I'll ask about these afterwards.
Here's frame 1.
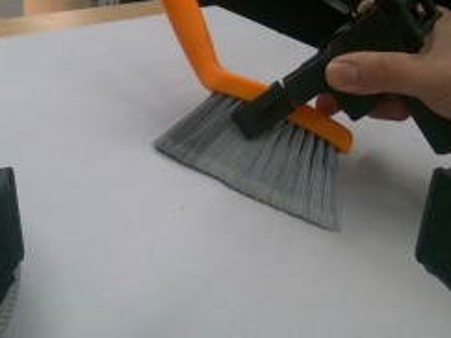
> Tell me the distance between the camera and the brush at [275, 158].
About 30.4 cm.
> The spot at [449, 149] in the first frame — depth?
Its depth is about 28.3 cm.
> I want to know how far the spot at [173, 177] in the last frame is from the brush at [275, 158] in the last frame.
roughly 7.7 cm
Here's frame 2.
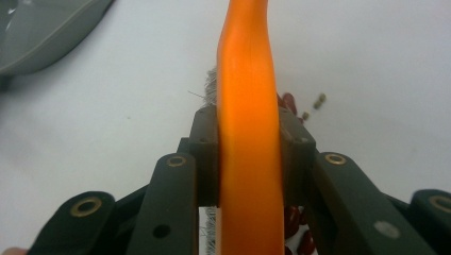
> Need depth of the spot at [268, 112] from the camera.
I'd say 7.2 cm.
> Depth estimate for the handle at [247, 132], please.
7.0 cm or so.
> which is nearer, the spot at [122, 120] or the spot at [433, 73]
The spot at [433, 73] is nearer the lens.
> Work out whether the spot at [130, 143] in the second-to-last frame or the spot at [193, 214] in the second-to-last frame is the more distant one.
The spot at [130, 143] in the second-to-last frame is the more distant one.
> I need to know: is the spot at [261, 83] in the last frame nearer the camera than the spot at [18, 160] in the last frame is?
Yes.
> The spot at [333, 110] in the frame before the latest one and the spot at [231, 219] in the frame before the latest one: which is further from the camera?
My answer is the spot at [333, 110] in the frame before the latest one.
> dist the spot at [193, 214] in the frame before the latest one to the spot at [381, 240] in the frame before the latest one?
Best guess: 13.0 cm.
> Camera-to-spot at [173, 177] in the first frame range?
Its depth is about 28.4 cm.
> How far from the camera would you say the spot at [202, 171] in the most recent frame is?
7.5 cm or so.
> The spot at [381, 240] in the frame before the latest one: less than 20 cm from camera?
No.
